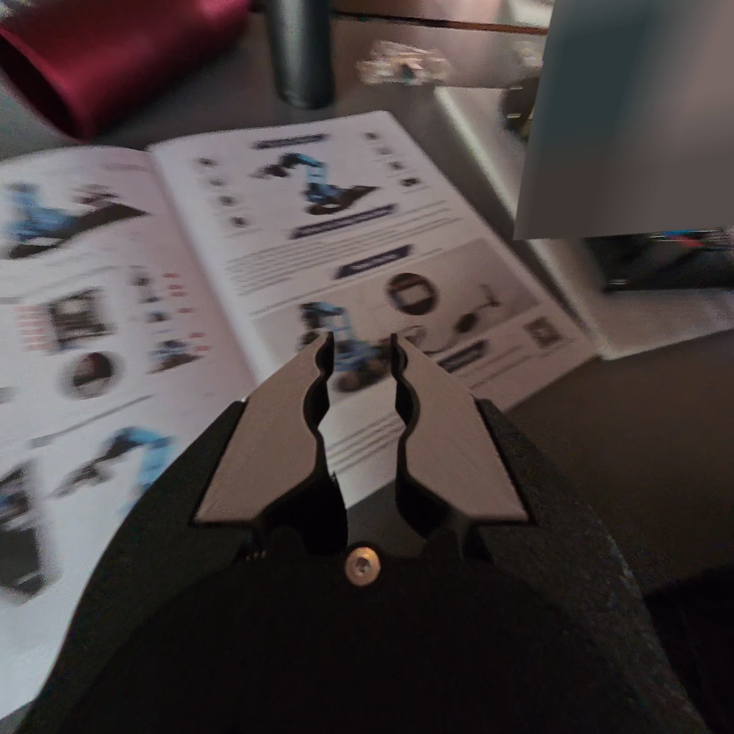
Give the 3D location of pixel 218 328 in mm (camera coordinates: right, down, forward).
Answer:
(-85, -22, 177)

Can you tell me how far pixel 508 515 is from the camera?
2.50 inches

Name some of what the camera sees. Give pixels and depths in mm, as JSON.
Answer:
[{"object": "dark upright cylinder", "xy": [302, 51], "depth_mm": 242}, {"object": "white foam sheet", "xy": [501, 163], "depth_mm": 278}, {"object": "open instruction booklet", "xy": [278, 238], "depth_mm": 211}, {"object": "maroon cylinder", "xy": [99, 55], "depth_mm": 200}]

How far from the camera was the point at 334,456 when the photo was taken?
0.159 meters

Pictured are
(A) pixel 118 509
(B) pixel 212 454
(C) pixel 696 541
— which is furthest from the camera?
(C) pixel 696 541

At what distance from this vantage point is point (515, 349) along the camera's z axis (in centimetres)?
20.2

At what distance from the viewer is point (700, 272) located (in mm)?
240

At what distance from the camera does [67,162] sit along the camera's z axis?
20.1 centimetres

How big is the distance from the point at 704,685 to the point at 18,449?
13.20 inches

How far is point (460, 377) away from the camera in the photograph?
0.619ft

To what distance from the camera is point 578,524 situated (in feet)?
0.202

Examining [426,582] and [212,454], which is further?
[212,454]

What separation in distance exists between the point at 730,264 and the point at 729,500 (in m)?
0.194

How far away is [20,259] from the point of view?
0.174m

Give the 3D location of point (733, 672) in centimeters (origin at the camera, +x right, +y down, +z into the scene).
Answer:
(17.3, 14.4, 14.5)

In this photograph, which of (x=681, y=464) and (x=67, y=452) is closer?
(x=67, y=452)

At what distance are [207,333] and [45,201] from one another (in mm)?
136

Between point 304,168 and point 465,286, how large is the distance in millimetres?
158
